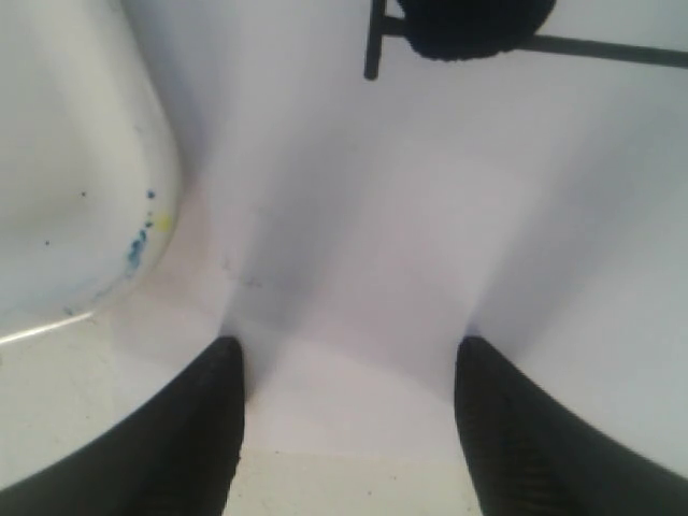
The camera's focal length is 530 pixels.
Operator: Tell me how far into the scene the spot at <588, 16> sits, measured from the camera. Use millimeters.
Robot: Close to 100 mm.
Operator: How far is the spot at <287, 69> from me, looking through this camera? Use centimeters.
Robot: Roughly 10.4 cm from the viewpoint.
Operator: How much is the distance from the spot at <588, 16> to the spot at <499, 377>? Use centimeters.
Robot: Just about 6.9 cm.
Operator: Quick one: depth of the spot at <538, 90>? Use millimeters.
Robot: Roughly 104 mm from the viewpoint.
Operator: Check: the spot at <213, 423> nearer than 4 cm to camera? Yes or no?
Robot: no
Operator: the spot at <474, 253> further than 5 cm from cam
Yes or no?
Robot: yes
